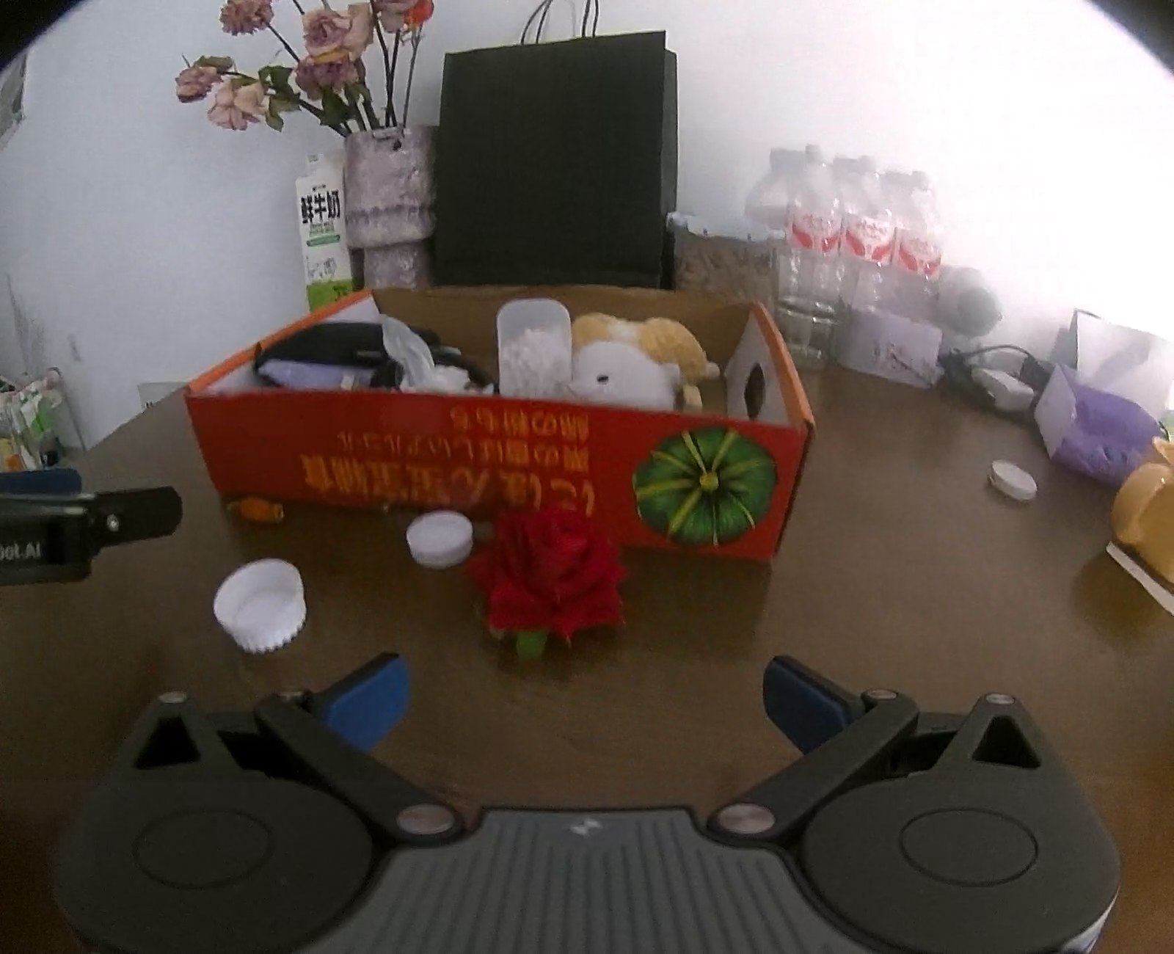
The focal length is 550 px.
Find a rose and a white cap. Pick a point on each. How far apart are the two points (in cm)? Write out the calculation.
Rose: at (548, 574), depth ≈ 19.5 cm
White cap: at (258, 607), depth ≈ 20.2 cm
Gap in the image plane ≈ 12.8 cm
Depth gap = 20.2 - 19.5 = 0.7 cm
Straight-line distance = √(gap in the image plane² + depth gap²) = √(12.8² + 0.7²) = 12.8 cm
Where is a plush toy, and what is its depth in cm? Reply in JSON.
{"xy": [662, 339], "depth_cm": 35.3}
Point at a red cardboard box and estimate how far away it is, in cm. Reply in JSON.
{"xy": [706, 481], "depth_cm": 22.0}
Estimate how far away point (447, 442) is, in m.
0.231
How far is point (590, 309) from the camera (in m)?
0.400
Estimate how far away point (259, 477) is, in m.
0.269
